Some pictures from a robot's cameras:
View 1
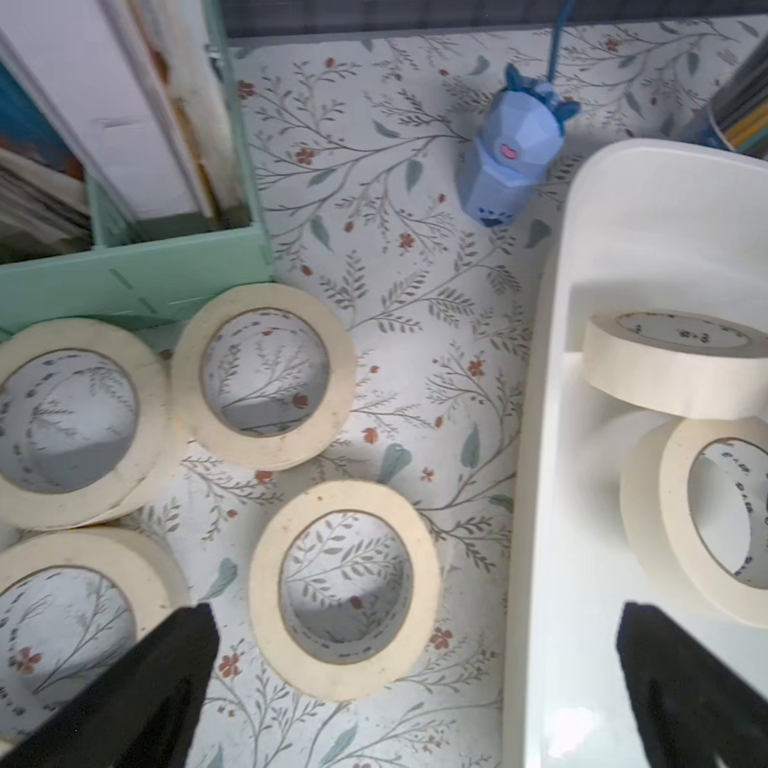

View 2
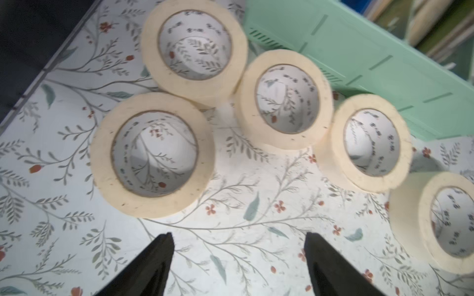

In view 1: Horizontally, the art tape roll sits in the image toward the right.
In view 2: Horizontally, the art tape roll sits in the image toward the left.
